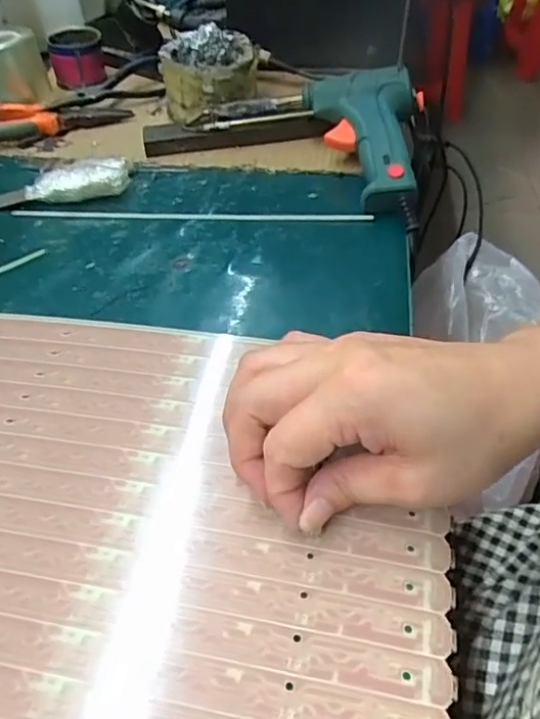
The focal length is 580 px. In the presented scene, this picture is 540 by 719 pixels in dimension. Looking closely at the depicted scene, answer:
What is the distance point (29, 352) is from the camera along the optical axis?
346 millimetres

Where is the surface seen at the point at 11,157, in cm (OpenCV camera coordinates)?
(-23.6, -18.5, 52.8)

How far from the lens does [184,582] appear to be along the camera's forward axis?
242 mm

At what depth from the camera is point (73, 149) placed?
534 millimetres

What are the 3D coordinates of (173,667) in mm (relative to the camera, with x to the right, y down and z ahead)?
(-37, 117, 220)

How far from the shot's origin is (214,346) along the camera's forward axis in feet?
1.12

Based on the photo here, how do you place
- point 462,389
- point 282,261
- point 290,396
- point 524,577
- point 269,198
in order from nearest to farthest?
point 462,389
point 290,396
point 524,577
point 282,261
point 269,198

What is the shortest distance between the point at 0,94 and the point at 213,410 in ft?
1.48

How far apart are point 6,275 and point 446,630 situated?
357mm

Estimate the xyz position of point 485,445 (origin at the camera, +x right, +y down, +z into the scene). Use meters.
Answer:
(0.079, 0.032, 0.211)

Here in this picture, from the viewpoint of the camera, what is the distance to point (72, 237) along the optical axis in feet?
1.45

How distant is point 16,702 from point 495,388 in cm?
21.2

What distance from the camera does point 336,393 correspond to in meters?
0.21

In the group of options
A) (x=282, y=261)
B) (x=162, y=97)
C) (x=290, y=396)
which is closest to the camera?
(x=290, y=396)

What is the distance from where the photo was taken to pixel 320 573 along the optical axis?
0.24 meters

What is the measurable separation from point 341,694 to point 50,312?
281 millimetres

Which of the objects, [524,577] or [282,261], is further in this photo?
[282,261]

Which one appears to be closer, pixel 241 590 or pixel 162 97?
pixel 241 590

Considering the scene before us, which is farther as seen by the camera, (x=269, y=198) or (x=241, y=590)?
(x=269, y=198)

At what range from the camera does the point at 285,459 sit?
0.23m

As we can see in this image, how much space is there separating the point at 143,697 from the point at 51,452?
0.13 m

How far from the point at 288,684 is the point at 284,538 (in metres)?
0.06

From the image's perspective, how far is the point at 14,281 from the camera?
0.40m
